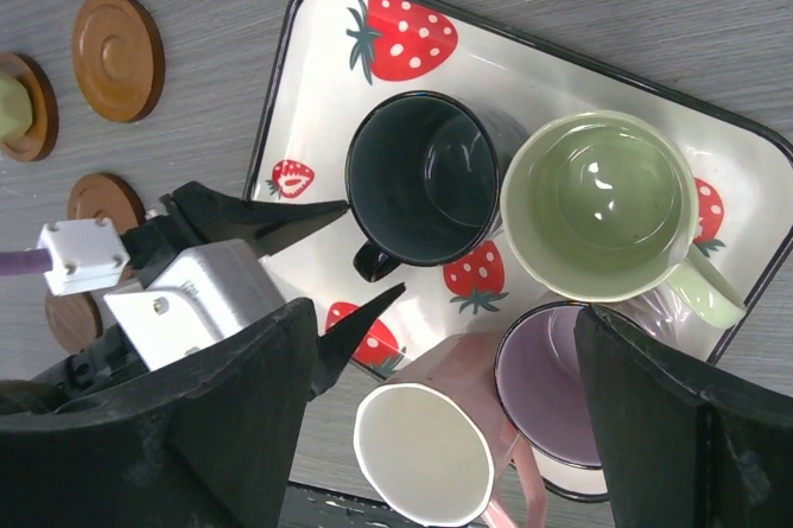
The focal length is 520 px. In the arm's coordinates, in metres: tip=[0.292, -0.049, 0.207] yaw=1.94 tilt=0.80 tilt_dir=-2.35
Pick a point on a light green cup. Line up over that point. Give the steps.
Light green cup: at (600, 207)
Where the gripper would land: (546, 246)
Offset right in the image ≈ 0.020 m
Offset up in the image ≈ 0.017 m
Image right, in the arm's axes = (cos(yaw), sin(yaw)) = (cos(1.94), sin(1.94)) = (-0.361, 0.933)
Image up, in the arm's axes = (-sin(yaw), cos(yaw)) = (-0.933, -0.361)
Move = offset right · image right + offset up · image up = 0.020 · (-0.361, 0.933) + 0.017 · (-0.933, -0.361) = (-0.023, 0.013) m
Target = tip + move = (0.292, -0.049) + (-0.023, 0.013) = (0.269, -0.036) m
Distance to move = √((-0.023)² + 0.013²) = 0.026 m
Lined up already (within 0.02 m)? 0.026 ≥ 0.02, so no
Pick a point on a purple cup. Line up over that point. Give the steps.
Purple cup: at (537, 373)
Where the gripper would land: (546, 246)
Offset right in the image ≈ -0.006 m
Offset up in the image ≈ -0.077 m
Image right, in the arm's axes = (cos(yaw), sin(yaw)) = (cos(1.94), sin(1.94)) = (-0.361, 0.933)
Image up, in the arm's axes = (-sin(yaw), cos(yaw)) = (-0.933, -0.361)
Move = offset right · image right + offset up · image up = -0.006 · (-0.361, 0.933) + (-0.077) · (-0.933, -0.361) = (0.074, 0.022) m
Target = tip + move = (0.292, -0.049) + (0.074, 0.022) = (0.366, -0.027) m
Distance to move = √(0.074² + 0.022²) = 0.077 m
Lined up already (within 0.02 m)? 0.077 ≥ 0.02, so no
